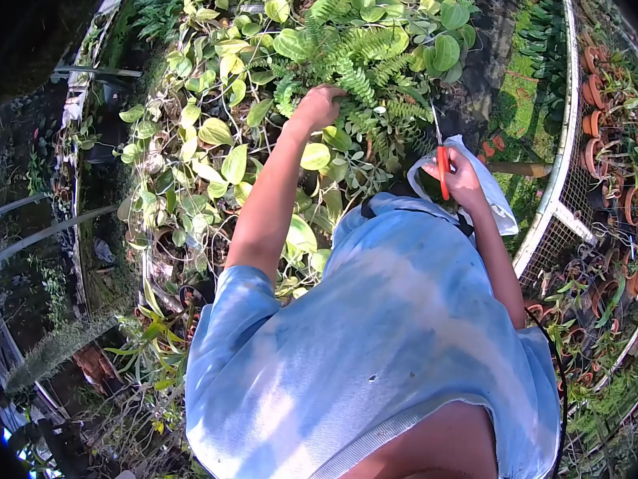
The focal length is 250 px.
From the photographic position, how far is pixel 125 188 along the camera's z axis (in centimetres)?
187.3

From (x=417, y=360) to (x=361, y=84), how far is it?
518 mm

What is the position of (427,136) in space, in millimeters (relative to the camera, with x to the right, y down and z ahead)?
(541, -525, 1074)

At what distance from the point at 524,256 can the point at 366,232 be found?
652mm

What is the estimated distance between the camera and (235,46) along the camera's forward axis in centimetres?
55.1

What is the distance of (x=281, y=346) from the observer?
0.732ft

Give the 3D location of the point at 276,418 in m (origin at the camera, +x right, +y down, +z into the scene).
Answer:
(-0.035, 0.142, 0.155)

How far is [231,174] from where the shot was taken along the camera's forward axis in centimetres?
64.9

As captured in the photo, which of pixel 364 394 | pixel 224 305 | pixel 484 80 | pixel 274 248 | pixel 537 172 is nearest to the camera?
pixel 364 394

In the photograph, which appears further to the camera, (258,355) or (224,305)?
(224,305)

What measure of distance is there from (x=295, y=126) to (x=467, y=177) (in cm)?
32.0

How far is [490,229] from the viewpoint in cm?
36.0

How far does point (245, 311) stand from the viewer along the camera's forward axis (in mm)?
262

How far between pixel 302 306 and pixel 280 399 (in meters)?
0.12

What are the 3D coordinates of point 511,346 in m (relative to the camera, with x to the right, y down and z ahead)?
(0.212, 0.118, 0.189)

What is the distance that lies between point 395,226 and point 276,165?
0.21m

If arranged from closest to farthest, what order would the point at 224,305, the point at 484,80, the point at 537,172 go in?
the point at 224,305 < the point at 537,172 < the point at 484,80

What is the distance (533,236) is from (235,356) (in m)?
0.89

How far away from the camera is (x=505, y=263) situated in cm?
33.9

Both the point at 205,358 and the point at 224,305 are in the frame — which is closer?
the point at 205,358

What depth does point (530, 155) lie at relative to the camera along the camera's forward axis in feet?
3.21

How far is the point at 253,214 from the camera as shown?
1.183 feet
